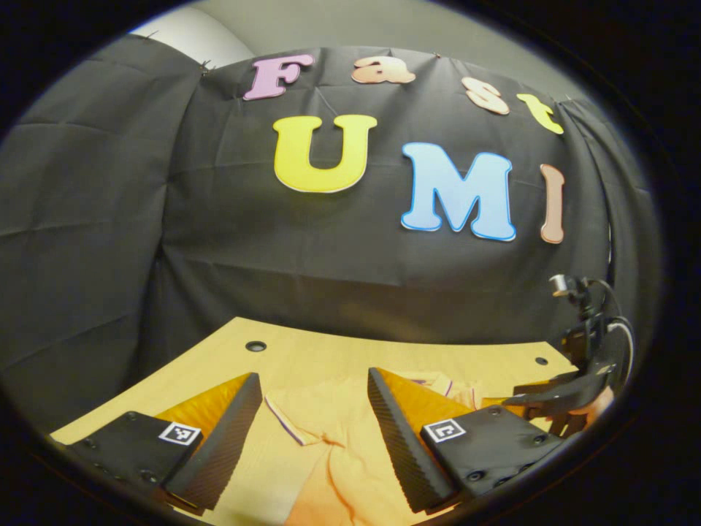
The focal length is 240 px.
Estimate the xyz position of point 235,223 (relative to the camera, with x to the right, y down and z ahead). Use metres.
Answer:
(-0.389, -0.159, 0.718)

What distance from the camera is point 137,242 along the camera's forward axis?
62.9 centimetres

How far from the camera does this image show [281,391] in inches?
15.51

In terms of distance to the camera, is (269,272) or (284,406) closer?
(284,406)

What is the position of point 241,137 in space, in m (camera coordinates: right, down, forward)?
(-0.389, -0.548, 0.695)

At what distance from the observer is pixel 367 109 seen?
25.96 inches

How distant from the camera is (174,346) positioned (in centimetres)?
78.6

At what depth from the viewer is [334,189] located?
0.695 m

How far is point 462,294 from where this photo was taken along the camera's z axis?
68.1 cm

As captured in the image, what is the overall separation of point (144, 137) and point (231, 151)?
1.438 feet

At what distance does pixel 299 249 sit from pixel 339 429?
57.2 centimetres

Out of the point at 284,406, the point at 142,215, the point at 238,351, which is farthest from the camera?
the point at 142,215

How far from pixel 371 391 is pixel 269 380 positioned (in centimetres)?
40.4

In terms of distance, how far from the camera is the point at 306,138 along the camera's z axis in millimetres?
679

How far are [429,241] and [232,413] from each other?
2.268ft

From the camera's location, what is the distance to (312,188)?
0.696m

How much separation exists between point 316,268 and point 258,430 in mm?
537

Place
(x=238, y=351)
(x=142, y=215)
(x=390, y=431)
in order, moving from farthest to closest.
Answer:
(x=142, y=215) → (x=238, y=351) → (x=390, y=431)

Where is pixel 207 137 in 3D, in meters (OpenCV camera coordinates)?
(-0.562, -0.603, 0.697)

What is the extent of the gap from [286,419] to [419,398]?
0.344 m

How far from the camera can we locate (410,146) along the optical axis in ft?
2.114

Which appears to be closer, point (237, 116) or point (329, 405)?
point (329, 405)

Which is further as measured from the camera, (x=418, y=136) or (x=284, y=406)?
(x=418, y=136)
